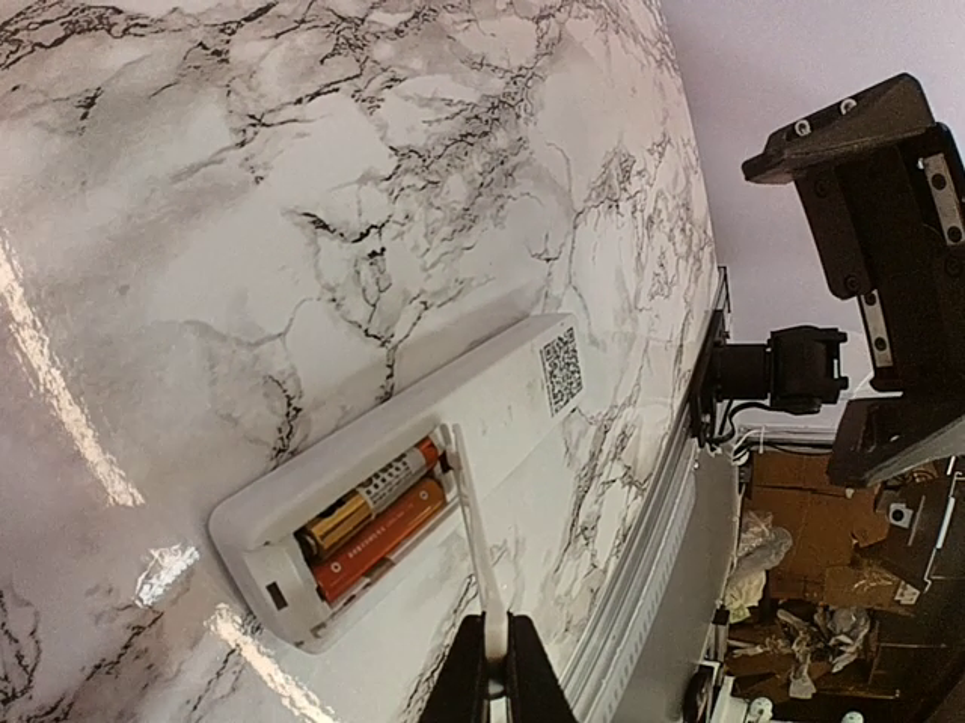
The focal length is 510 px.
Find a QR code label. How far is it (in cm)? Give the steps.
Pixel: (561, 360)
Edges: (556, 337), (567, 402)
Apparent size = √((567 − 556)² + (402 − 337)²) = 66 px
Physical size ≈ 2.5 cm
Distance = focal length × physical size / apparent size = 510 × 2.5 / 66 = 19.3 cm
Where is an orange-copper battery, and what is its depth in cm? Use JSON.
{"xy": [336, 576], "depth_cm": 9.9}
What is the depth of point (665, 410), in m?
0.384
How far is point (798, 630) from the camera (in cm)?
248.2
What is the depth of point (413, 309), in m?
0.149
